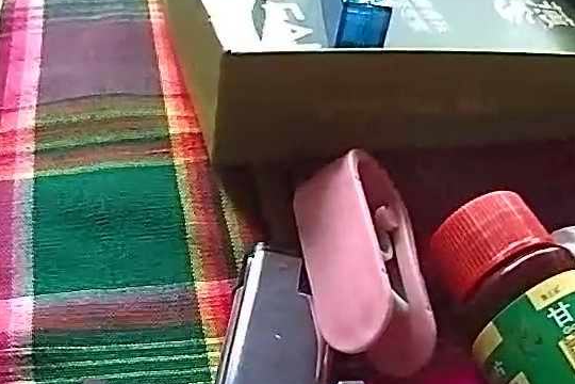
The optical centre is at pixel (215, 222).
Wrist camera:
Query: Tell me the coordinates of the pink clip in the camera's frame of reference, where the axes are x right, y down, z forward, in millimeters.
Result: (29, 4, 131)
